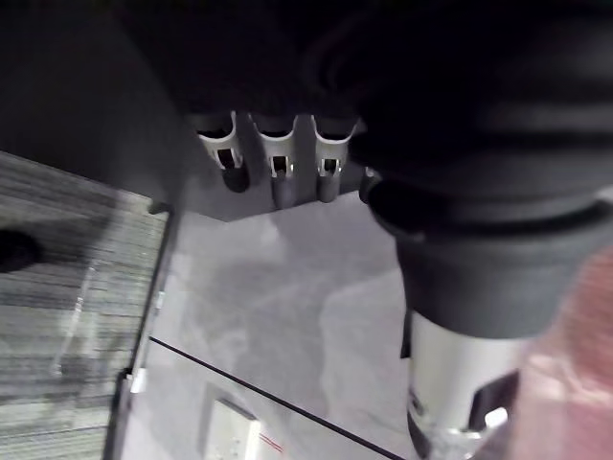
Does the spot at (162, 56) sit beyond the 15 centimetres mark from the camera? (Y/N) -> N
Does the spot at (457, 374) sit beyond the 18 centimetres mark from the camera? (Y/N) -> N
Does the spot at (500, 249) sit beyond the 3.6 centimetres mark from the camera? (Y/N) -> Y
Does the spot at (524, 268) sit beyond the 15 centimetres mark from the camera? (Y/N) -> N
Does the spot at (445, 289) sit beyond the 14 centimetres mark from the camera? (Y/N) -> N
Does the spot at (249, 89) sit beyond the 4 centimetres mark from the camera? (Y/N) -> Y
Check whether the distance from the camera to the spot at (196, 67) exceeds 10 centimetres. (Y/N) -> N
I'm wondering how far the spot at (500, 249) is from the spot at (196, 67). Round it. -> Approximately 9 centimetres.
